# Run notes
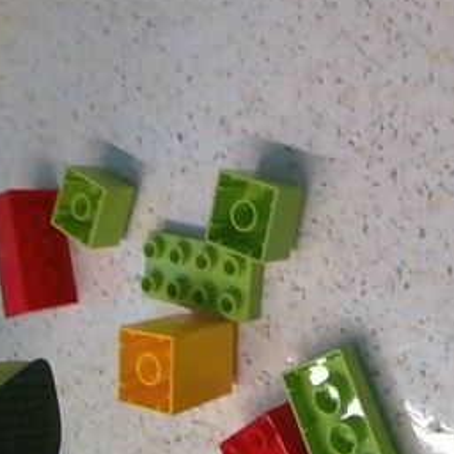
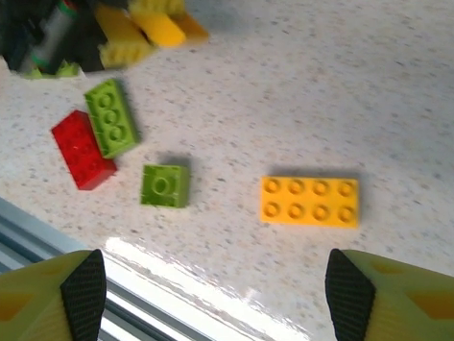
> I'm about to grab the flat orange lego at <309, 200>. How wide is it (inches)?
About 1.2 in across.
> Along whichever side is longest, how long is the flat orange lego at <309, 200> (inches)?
2.5 in or so.
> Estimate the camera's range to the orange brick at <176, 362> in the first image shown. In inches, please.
It's about 10.8 in away.
